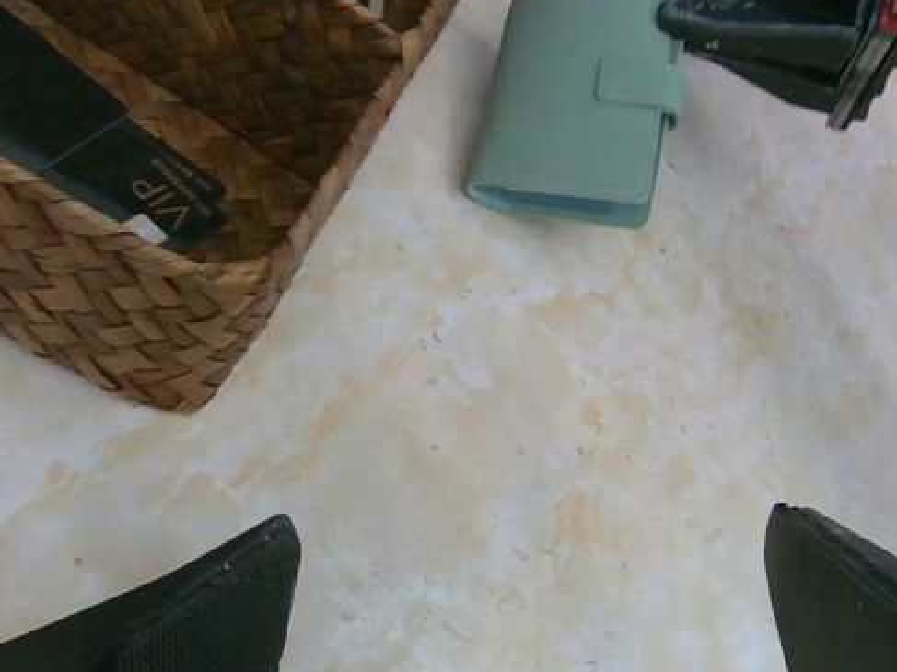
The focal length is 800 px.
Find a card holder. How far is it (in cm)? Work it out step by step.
Location: (586, 76)
Edges: (496, 77), (673, 119)
Size in pixels = sqrt((673 - 496)^2 + (119 - 77)^2) = 182 px
Actual size: about 7.7 cm
Depth = focal length * actual size / size in pixels = 800 * 7.7 / 182 = 33.8 cm
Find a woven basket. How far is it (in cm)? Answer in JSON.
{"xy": [256, 70], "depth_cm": 26.0}
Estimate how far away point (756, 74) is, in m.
0.346
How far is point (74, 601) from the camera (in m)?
0.211
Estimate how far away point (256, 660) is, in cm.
12.4
